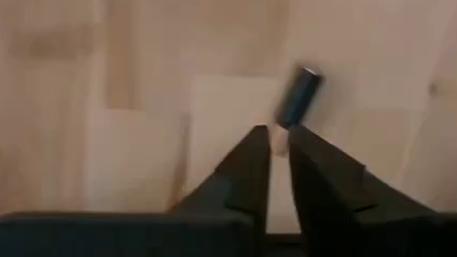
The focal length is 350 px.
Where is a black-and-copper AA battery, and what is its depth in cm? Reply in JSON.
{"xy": [307, 79], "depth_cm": 17.9}
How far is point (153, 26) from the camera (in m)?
0.168
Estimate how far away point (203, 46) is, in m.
0.175
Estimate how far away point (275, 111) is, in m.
0.193
